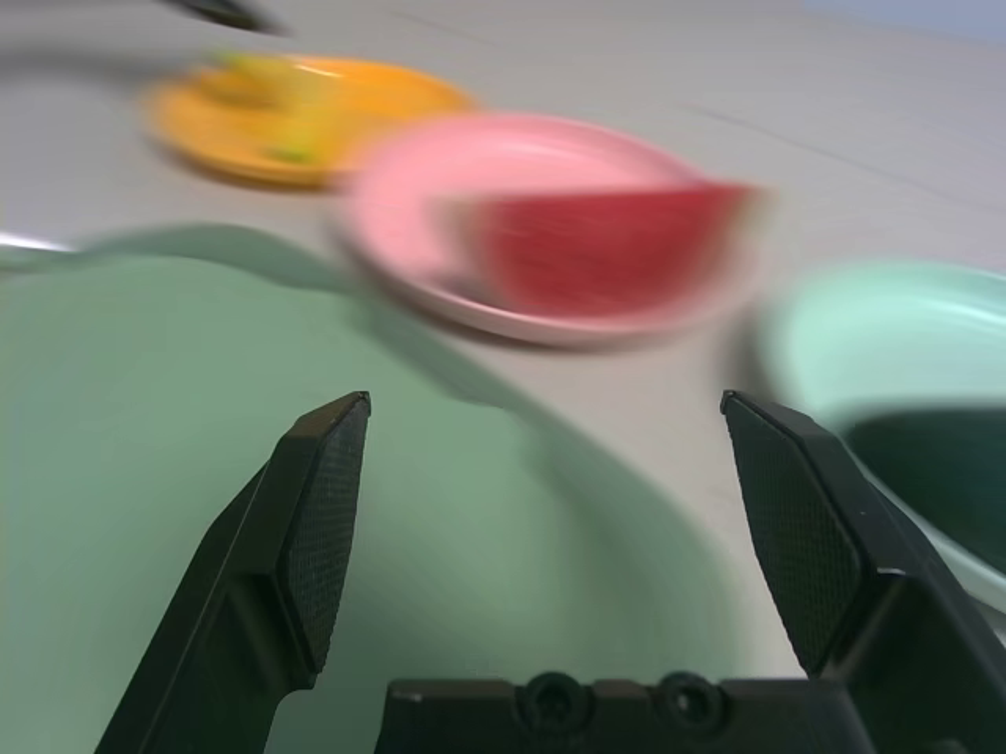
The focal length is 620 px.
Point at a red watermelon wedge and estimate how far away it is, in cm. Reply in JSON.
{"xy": [557, 255], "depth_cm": 25.1}
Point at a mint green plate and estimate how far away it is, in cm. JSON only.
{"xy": [871, 338], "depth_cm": 27.9}
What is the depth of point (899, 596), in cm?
7.6
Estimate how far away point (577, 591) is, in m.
0.19
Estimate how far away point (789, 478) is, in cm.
9.9
